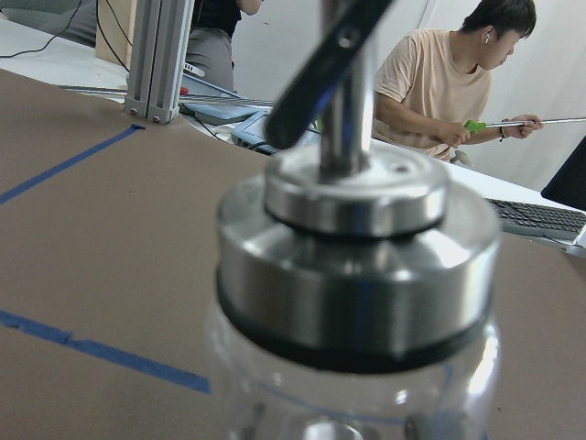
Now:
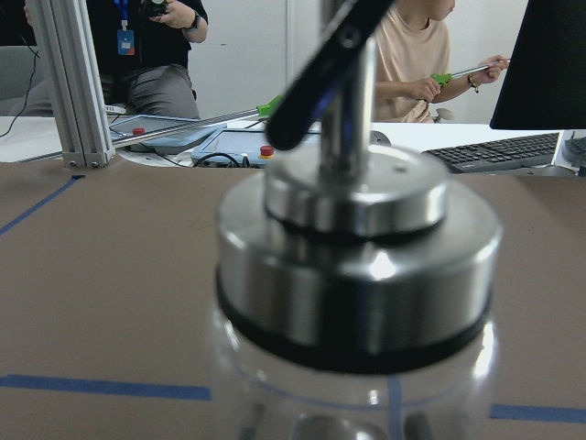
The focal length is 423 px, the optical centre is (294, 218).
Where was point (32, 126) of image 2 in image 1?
[66, 50]
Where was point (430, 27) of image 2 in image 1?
[476, 73]
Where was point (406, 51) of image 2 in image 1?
[449, 88]
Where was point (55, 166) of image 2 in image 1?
[113, 108]
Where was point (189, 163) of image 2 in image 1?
[227, 139]
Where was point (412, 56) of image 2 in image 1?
[453, 94]
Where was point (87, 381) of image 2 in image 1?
[172, 368]
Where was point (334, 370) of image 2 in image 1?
on the gripper
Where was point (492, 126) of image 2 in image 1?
[543, 195]
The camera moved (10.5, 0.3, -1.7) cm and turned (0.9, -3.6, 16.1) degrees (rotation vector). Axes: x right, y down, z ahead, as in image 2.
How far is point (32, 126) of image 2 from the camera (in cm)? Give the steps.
In image 1: (66, 50)
Lens distortion: small
Without the rotation = (66, 50) rotated by (-0.9, 3.6, -16.1) degrees = (65, 126)
Disparity in x = 65 − 32 = 33 px
Pixels from centre = 65 − 294 = -229 px
Depth = (focal length × move right − pixels from centre × move ahead) / disparity = (423 × 10.5 − (-229) × (-1.7)) / 33 = (4441.5 − 389.3) / 33 = 4052.2 / 33 = 122.8 cm
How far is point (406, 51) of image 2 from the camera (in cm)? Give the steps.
In image 1: (449, 88)
Lens distortion: small
Without the rotation = (449, 88) rotated by (-0.9, 3.6, -16.1) degrees = (436, 50)
Disparity in x = 436 − 406 = 30 px
Pixels from centre = 436 − 294 = 142 px
Depth = (focal length × move right − pixels from centre × move ahead) / disparity = (423 × 10.5 − 142 × (-1.7)) / 30 = (4441.5 − (-241.4)) / 30 = 4682.9 / 30 = 156.1 cm
